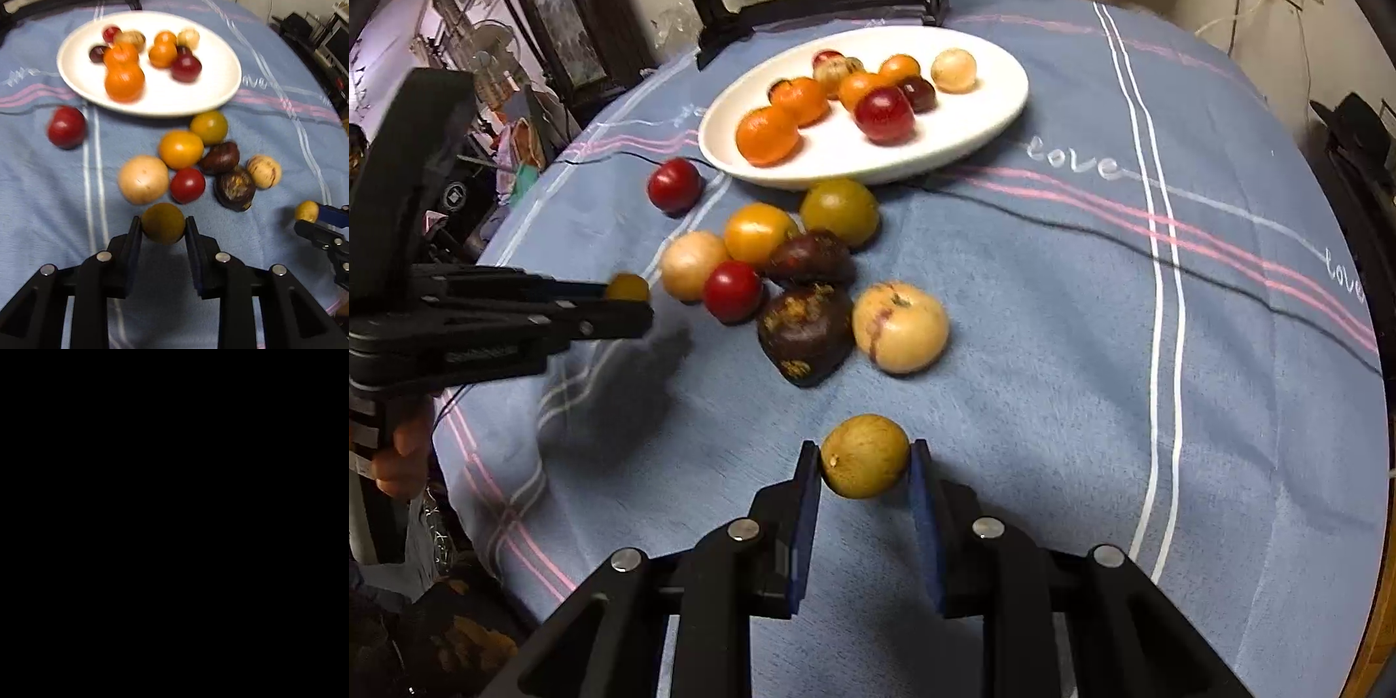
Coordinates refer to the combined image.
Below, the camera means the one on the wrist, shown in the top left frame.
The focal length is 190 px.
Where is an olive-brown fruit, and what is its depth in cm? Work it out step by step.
Position in the image: (162, 223)
Endpoints: (145, 235), (181, 212)
Span in the image = √((181 - 145)² + (235 - 212)²) = 43 px
Real span ≈ 2.5 cm
Depth = focal length · real span / span in the image = 190 · 2.5 / 43 = 11.0 cm
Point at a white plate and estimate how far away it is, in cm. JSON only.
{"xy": [212, 91], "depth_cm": 22.3}
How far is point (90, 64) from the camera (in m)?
0.22
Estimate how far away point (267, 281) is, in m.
0.06
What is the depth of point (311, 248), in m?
0.17
